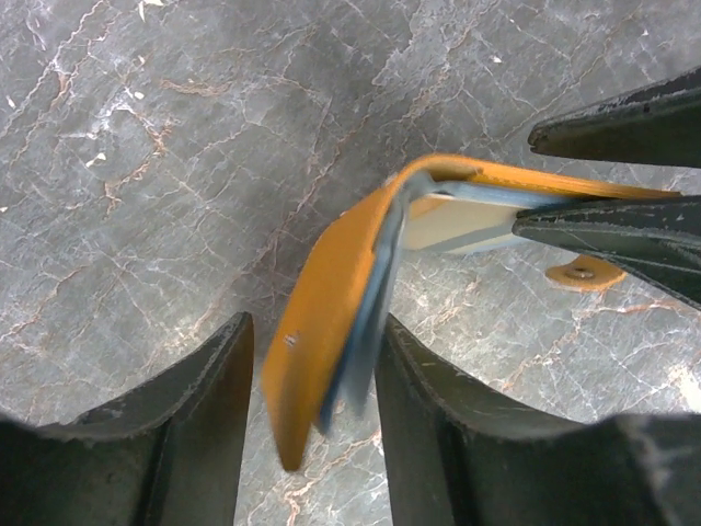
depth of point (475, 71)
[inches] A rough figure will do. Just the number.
9
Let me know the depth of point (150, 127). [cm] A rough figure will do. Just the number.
20
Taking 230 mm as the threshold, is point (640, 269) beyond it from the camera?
No
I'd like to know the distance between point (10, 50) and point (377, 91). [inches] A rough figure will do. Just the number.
6
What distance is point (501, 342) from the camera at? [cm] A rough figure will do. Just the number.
23
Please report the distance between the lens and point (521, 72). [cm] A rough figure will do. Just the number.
23
